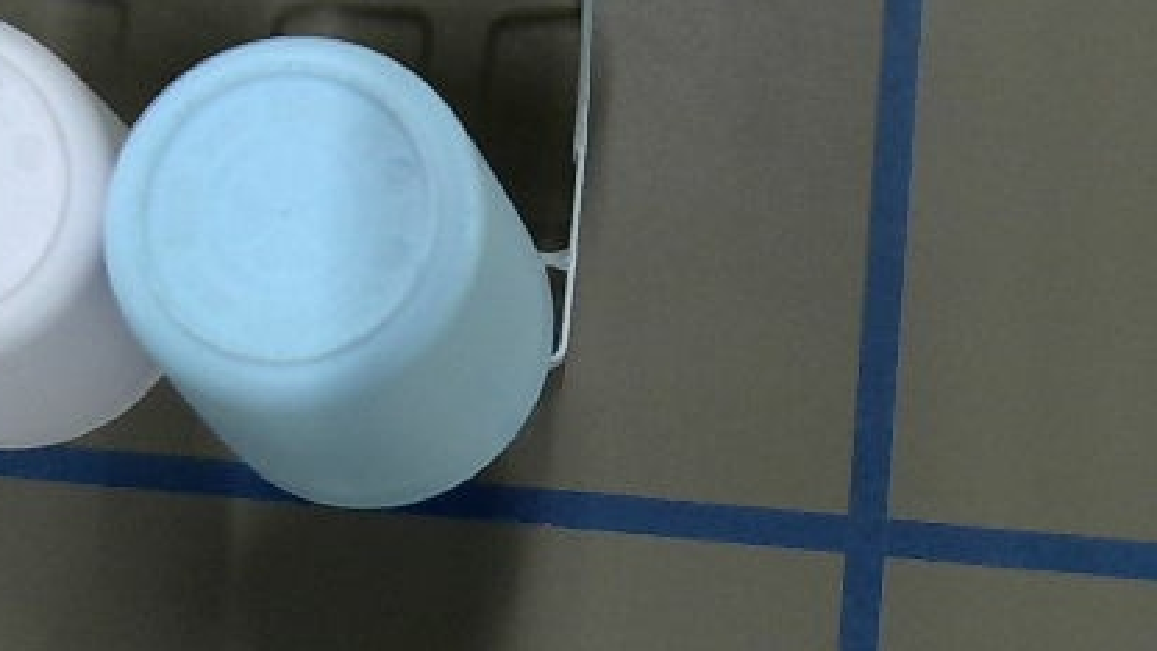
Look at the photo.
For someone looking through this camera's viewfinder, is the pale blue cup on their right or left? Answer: Left
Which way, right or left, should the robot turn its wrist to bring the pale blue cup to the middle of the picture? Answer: Left
